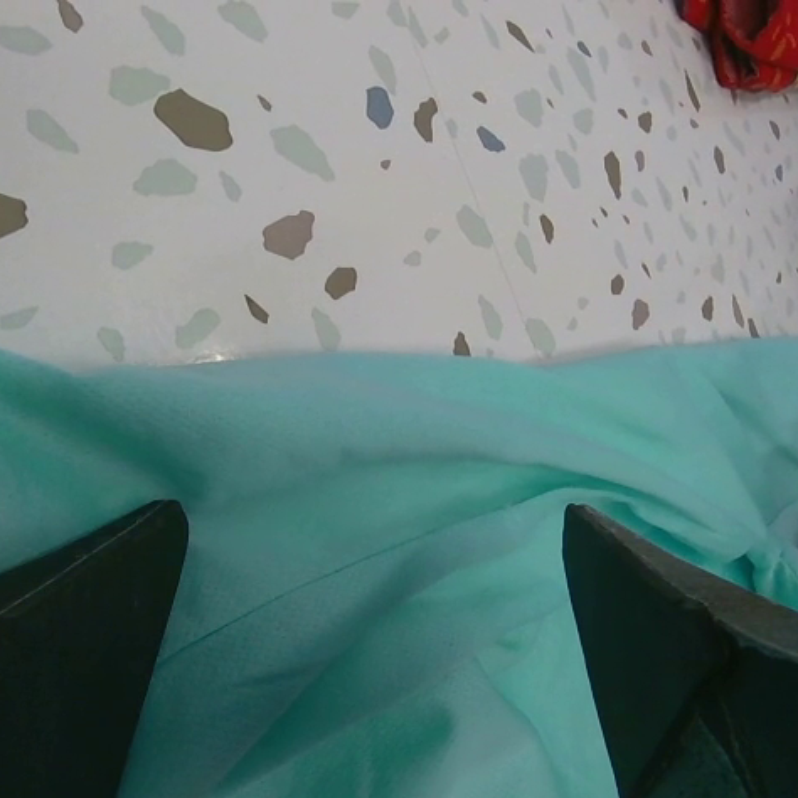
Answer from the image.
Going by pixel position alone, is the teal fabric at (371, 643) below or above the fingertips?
In the photo, the teal fabric at (371, 643) is below the fingertips.

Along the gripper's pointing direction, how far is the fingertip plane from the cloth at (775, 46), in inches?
Still 14.4 in.

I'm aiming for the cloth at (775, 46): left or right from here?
Right.

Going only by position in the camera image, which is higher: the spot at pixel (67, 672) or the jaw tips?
The jaw tips are higher in the camera image.

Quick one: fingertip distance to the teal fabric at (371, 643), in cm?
It's 4.4 cm.

